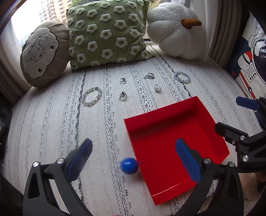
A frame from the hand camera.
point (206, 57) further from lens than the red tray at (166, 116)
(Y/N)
Y
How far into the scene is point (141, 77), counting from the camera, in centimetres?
35.3 centimetres
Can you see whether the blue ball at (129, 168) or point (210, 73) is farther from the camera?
point (210, 73)
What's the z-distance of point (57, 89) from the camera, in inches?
14.0 inches
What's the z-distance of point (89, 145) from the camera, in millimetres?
104 millimetres
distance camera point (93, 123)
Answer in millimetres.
260 millimetres
